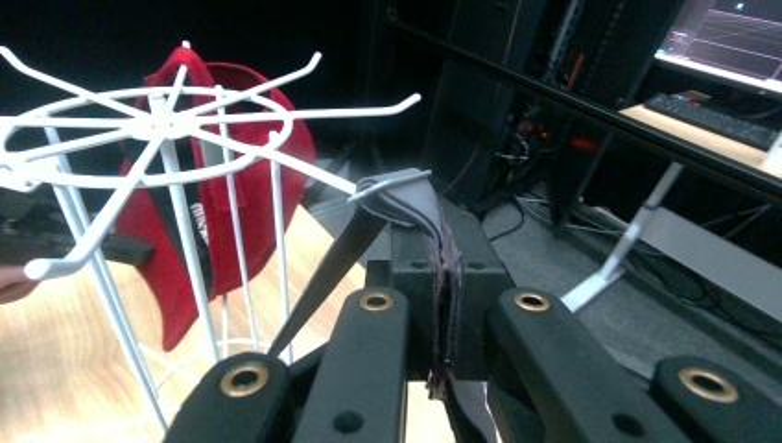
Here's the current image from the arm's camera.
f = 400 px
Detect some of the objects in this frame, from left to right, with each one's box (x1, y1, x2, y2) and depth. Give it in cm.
1. desk: [0, 209, 450, 443]; 46.2 cm
2. desk: [563, 105, 782, 321]; 124.7 cm
3. black keyboard: [644, 94, 778, 151]; 100.6 cm
4. computer monitor: [655, 0, 782, 98]; 107.2 cm

